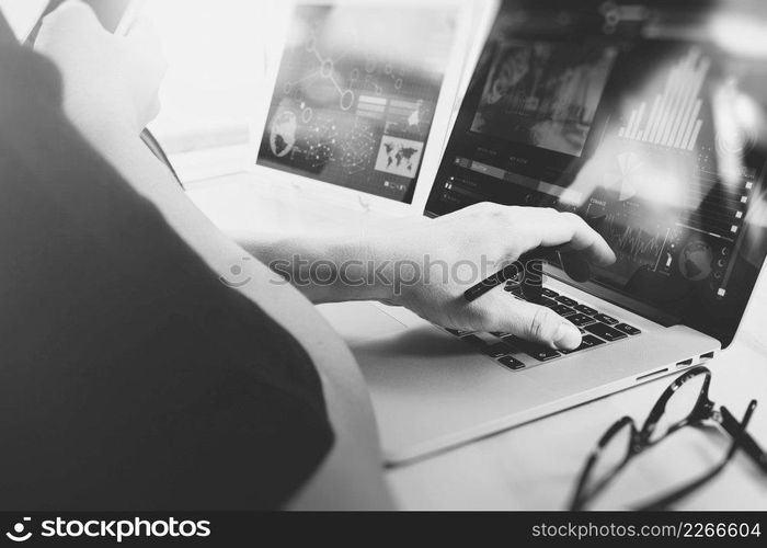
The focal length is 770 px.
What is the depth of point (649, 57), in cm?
69.0
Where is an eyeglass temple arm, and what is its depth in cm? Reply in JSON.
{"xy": [714, 471], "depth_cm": 48.9}
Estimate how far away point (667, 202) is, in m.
0.670
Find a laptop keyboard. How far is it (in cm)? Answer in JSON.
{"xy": [540, 353], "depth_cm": 60.4}
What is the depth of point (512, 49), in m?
0.816
